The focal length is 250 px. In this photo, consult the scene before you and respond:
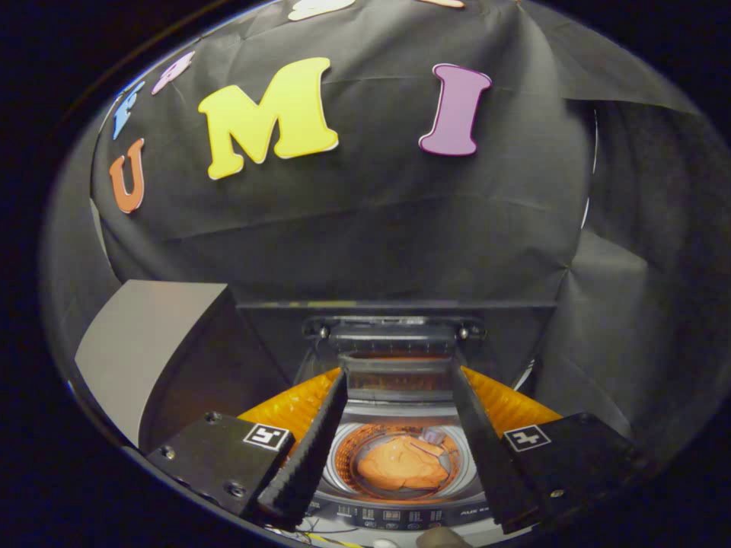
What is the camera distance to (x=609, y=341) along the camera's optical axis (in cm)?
32.5

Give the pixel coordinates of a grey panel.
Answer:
[140,343]

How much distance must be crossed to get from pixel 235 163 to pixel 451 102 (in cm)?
52.3

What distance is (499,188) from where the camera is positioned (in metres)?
0.48

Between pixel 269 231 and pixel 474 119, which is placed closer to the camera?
pixel 474 119

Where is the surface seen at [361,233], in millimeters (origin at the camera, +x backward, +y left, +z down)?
(-616, 12, -118)

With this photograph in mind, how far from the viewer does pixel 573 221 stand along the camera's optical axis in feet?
1.32

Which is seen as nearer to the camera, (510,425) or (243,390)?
(510,425)

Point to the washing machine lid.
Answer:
(399, 346)

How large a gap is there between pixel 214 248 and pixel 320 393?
0.69 m

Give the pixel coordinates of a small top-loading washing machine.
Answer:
(399, 498)

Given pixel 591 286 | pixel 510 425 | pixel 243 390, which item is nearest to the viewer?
pixel 510 425

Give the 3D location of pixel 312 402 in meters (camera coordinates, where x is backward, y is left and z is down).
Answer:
(-0.108, 0.030, 0.075)

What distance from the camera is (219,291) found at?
0.988 feet

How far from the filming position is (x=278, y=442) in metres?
0.06

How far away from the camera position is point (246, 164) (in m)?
0.48

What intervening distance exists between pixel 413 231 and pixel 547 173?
37.8 centimetres

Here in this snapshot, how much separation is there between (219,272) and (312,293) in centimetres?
32.4

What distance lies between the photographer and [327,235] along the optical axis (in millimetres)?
620

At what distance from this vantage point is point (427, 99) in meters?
0.38
